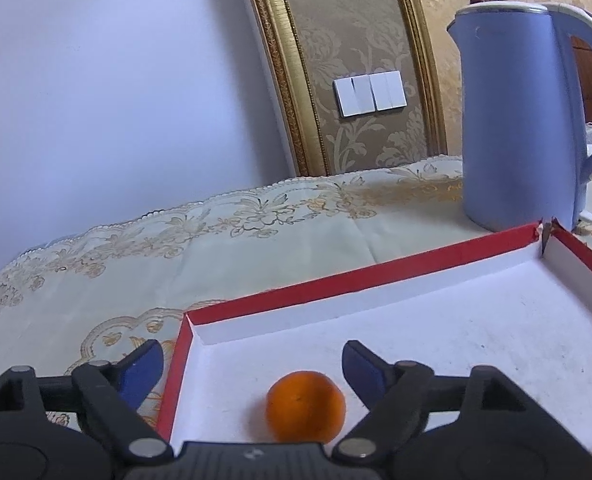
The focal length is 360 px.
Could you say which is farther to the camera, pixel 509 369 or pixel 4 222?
pixel 4 222

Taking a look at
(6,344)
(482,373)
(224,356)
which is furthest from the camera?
(6,344)

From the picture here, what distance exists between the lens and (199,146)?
2.717ft

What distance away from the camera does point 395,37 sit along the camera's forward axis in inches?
29.10

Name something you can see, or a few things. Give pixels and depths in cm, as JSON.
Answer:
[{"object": "smaller mandarin", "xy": [305, 406], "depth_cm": 16.3}]

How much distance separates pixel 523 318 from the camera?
8.52 inches

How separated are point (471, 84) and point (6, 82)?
39.28 inches

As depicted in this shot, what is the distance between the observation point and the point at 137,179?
820mm

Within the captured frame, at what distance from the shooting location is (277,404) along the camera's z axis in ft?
0.548

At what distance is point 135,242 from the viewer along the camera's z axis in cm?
49.4

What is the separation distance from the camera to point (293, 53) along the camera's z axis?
69.5 centimetres

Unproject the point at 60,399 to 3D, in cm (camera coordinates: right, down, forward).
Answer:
(-6.1, 4.2, 7.2)

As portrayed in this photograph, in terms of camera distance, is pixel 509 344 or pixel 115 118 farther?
pixel 115 118

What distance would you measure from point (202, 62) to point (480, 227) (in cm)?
70.6

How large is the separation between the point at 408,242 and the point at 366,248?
43mm

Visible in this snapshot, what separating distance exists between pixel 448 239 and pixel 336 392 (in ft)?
0.746

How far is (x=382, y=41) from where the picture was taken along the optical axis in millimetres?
738

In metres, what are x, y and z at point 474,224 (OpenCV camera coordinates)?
(0.196, -0.019, 0.356)
